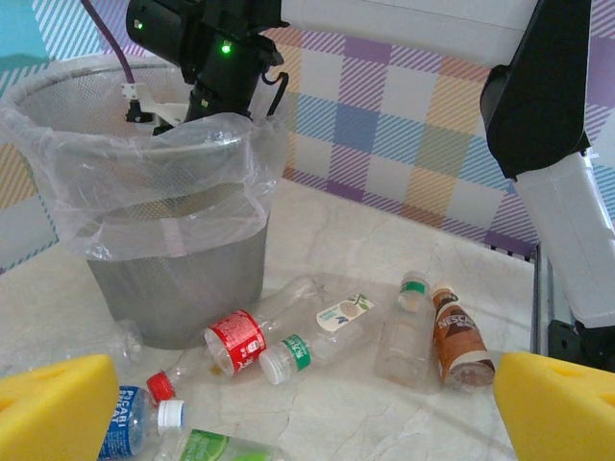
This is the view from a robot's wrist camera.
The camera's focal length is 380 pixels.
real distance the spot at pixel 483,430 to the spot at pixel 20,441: 46.7 centimeters
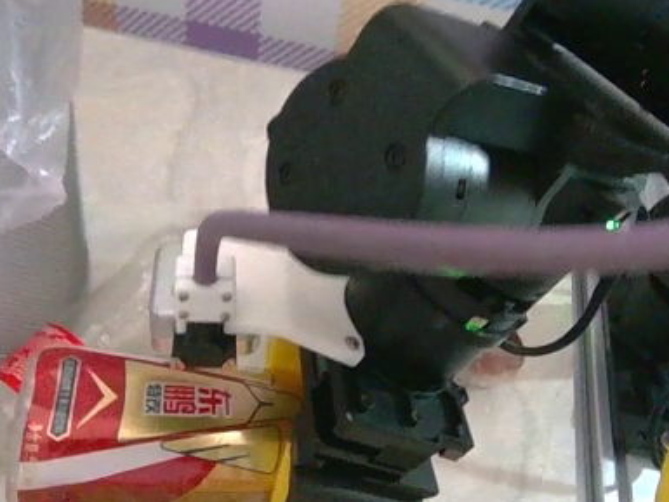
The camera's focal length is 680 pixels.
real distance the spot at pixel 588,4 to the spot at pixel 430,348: 12.5 centimeters
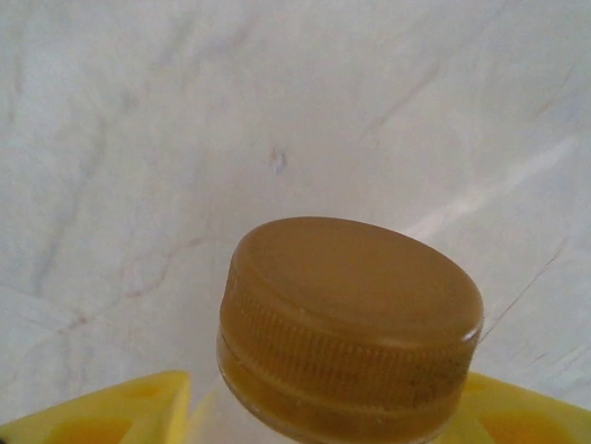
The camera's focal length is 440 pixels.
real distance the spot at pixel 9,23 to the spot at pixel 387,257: 12.7 centimeters
